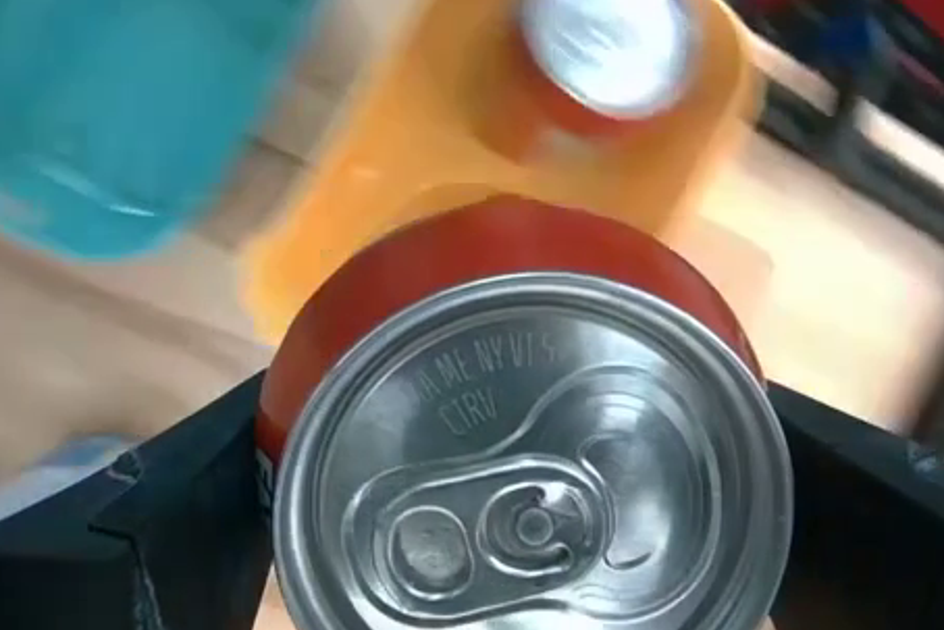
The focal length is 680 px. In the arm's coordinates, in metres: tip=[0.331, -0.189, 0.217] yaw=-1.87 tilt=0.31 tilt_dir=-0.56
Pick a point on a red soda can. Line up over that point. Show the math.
Red soda can: pixel (514, 468)
Where the gripper would land: (514, 403)
Gap right in the image ≈ -0.006 m
Gap up in the image ≈ 0.002 m
Image right, in the arm's axes = (cos(yaw), sin(yaw)) = (cos(-1.87), sin(-1.87)) = (-0.295, -0.956)
Image up, in the arm's axes = (-sin(yaw), cos(yaw)) = (0.956, -0.295)
Move = gap right × image right + gap up × image up = -0.006 × (-0.295, -0.956) + 0.002 × (0.956, -0.295) = (0.004, 0.005) m
Goal = tip + move = (0.331, -0.189) + (0.004, 0.005) = (0.335, -0.184) m
Distance to move = √(0.004² + 0.005²) = 0.006 m
Lined up to begin with (within 0.02 m)? 0.006 < 0.02, so yes
